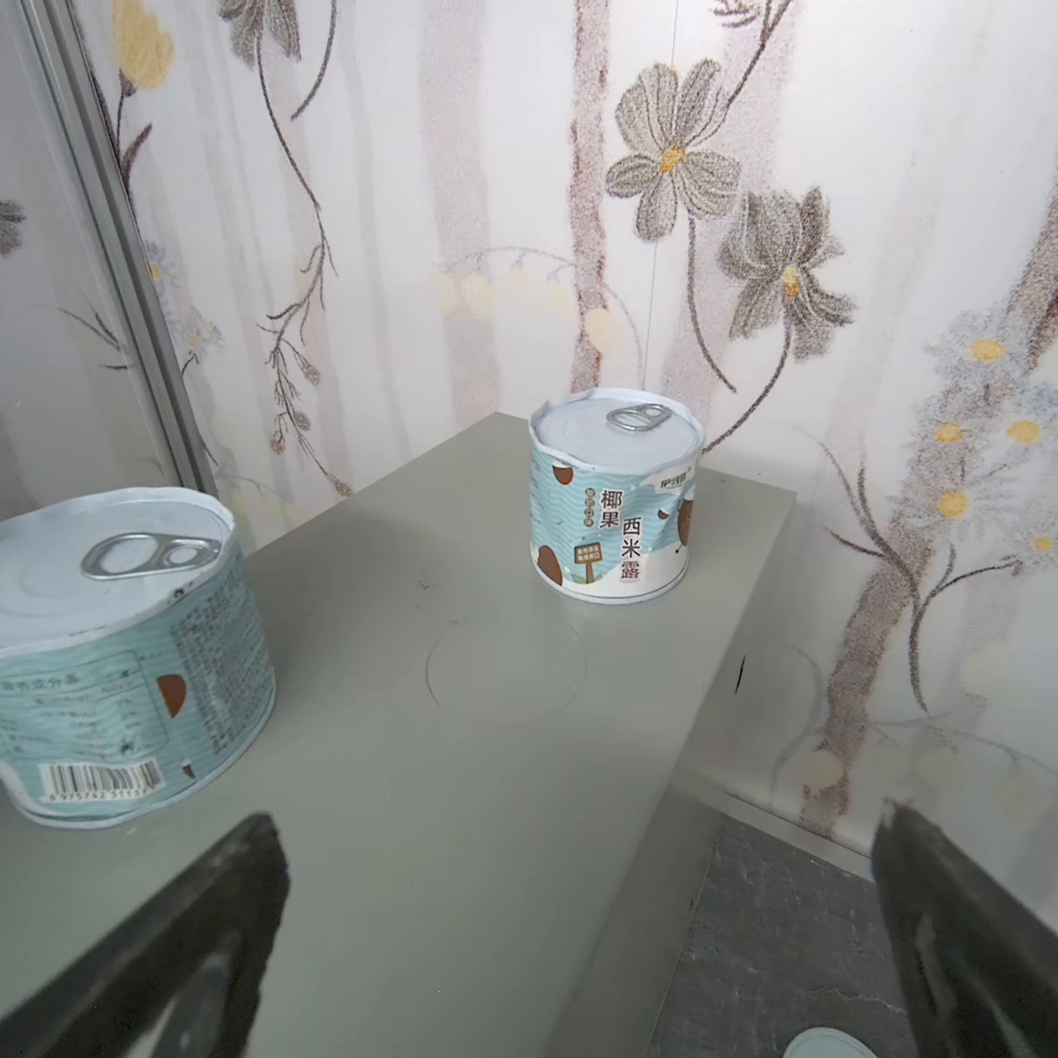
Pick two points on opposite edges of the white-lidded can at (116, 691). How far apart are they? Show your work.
Real size ≈ 9.3 cm
Edge pixels: (45, 508), (160, 805)
Size in the image = sqrt((160 - 45)^2 + (805 - 508)^2) = 318 px
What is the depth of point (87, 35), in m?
0.568
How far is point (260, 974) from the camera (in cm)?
9.1
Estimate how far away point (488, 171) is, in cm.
46.3
